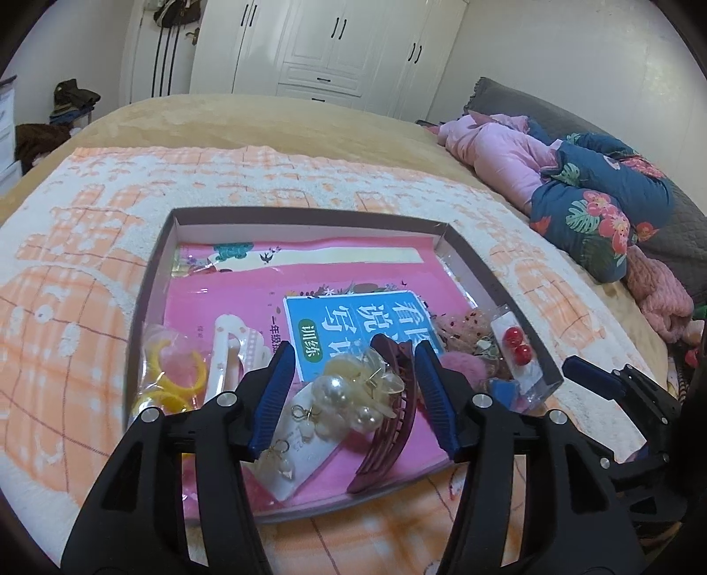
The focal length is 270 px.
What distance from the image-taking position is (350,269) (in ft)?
0.838

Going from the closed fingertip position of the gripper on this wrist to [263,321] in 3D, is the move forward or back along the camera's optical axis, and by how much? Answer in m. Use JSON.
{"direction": "forward", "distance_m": 0.055}

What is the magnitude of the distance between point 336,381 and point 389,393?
0.102ft

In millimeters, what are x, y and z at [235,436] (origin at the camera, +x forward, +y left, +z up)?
(62, 33, -43)

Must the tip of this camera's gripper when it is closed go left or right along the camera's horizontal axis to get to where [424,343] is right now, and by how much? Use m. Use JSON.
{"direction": "right", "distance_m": 0.031}

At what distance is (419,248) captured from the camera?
0.316 meters

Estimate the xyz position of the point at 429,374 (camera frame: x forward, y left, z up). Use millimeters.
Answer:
(94, -28, -34)

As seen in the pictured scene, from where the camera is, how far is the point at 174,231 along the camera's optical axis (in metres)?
0.196

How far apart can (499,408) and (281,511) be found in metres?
0.115

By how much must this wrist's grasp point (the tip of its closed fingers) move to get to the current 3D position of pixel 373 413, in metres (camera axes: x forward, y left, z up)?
(0.000, -0.011, -0.034)

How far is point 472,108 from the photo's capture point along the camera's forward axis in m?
1.652

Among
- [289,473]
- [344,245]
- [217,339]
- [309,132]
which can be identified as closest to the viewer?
[289,473]

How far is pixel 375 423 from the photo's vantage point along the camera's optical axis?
130 millimetres

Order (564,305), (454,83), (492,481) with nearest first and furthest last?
(492,481), (564,305), (454,83)

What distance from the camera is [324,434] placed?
124mm

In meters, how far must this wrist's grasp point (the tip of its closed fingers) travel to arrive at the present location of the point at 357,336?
0.068

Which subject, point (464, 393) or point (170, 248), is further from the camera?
point (170, 248)

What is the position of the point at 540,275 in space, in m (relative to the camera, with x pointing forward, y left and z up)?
(0.381, -0.315, 0.011)

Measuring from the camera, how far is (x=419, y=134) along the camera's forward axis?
122.2cm

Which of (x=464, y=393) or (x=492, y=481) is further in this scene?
(x=464, y=393)

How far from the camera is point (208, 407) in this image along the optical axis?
69 mm

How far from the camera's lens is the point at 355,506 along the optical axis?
0.112 metres

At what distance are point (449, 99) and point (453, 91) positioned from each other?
0.105 meters

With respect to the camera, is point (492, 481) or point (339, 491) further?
point (339, 491)

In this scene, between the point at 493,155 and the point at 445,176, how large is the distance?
25.6cm

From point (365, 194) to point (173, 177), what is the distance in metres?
0.278

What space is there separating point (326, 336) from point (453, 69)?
299.8 cm
